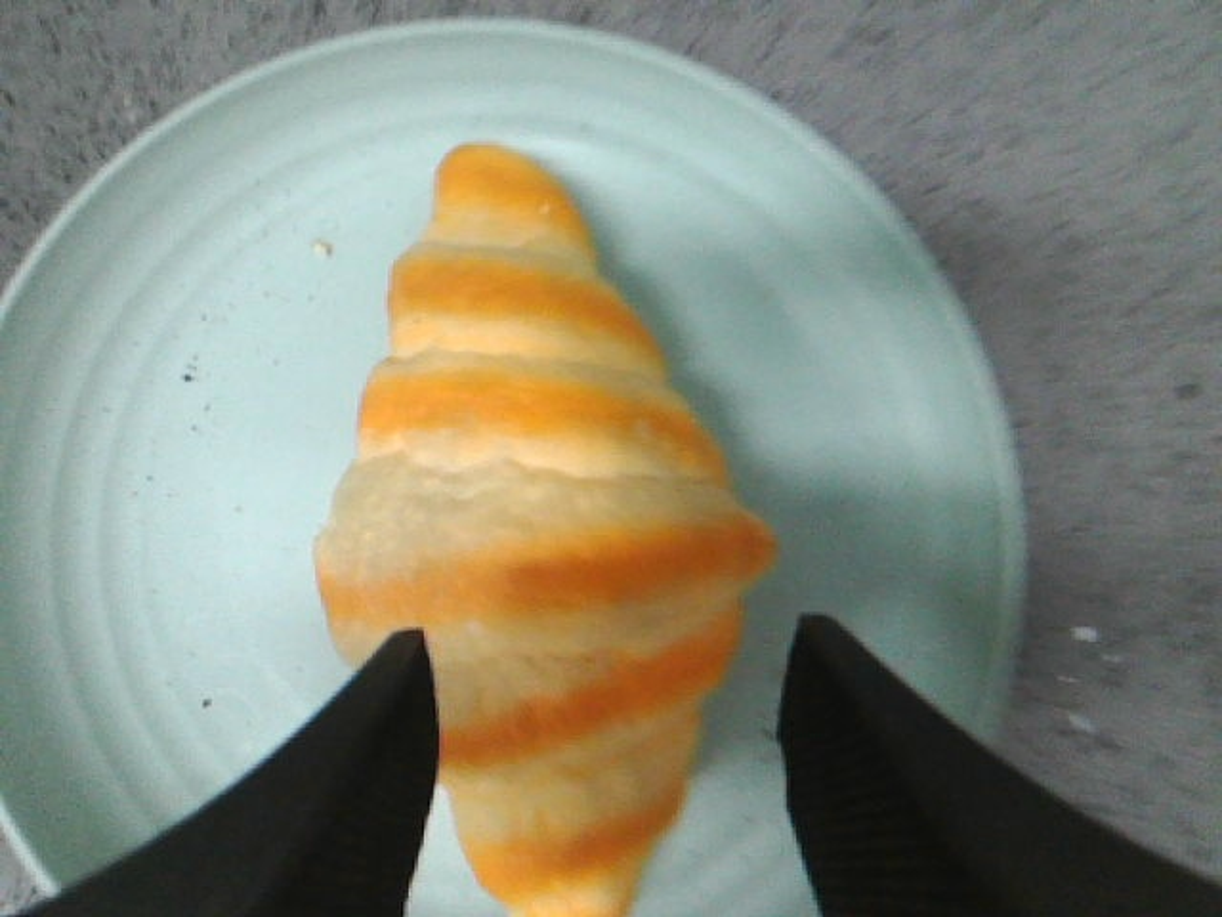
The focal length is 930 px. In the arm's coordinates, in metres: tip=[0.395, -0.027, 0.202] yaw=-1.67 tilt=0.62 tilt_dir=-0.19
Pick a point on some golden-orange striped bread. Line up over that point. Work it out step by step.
Golden-orange striped bread: at (537, 511)
Spot straight below the gripper: (606, 692)
Offset right in the image ≈ -0.011 m
Offset up in the image ≈ 0.030 m
Image right, in the arm's axes = (cos(yaw), sin(yaw)) = (cos(-1.67), sin(-1.67)) = (-0.099, -0.995)
Image up, in the arm's axes = (-sin(yaw), cos(yaw)) = (0.995, -0.099)
Move = offset right × image right + offset up × image up = -0.011 × (-0.099, -0.995) + 0.030 × (0.995, -0.099) = (0.031, 0.008) m
Goal = tip + move = (0.395, -0.027) + (0.031, 0.008) = (0.426, -0.019) m
Length of the move = √(0.031² + 0.008²) = 0.032 m
Lined up before moving (within 0.02 m)? 0.032 ≥ 0.02, so no
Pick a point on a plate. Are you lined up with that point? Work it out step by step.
Plate: at (193, 333)
Spot straight below the gripper: (606, 692)
Offset right in the image ≈ -0.087 m
Offset up in the image ≈ 0.080 m
Image right, in the arm's axes = (cos(yaw), sin(yaw)) = (cos(-1.67), sin(-1.67)) = (-0.099, -0.995)
Image up, in the arm's axes = (-sin(yaw), cos(yaw)) = (0.995, -0.099)
Move = offset right × image right + offset up × image up = -0.087 × (-0.099, -0.995) + 0.080 × (0.995, -0.099) = (0.088, 0.079) m
Goal = tip + move = (0.395, -0.027) + (0.088, 0.079) = (0.483, 0.052) m
Length of the move = √(0.088² + 0.079²) = 0.118 m
Lined up (within 0.02 m)? 0.118 ≥ 0.02, so no
